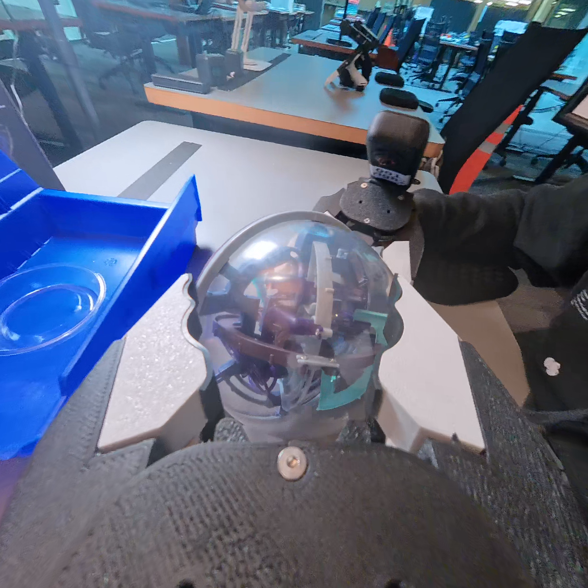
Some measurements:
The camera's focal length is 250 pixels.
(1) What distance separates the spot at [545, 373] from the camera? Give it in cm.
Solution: 26.4
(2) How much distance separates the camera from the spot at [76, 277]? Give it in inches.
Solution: 11.4
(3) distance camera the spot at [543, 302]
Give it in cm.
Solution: 147.7
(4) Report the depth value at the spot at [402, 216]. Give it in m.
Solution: 0.246
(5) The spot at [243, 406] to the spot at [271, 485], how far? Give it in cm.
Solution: 9.8
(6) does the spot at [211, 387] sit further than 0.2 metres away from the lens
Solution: No
